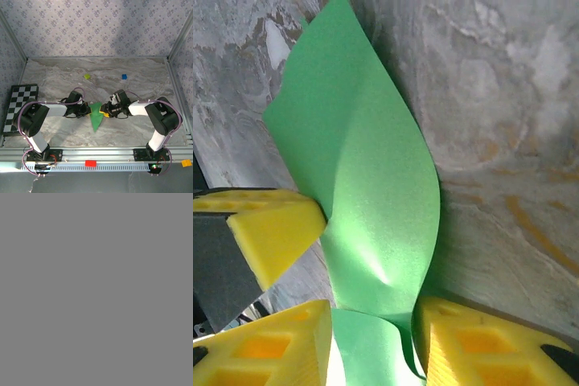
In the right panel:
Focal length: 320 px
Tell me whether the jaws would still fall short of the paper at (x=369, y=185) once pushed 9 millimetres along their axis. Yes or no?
yes

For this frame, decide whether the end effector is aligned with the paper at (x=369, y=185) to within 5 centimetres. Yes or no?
yes

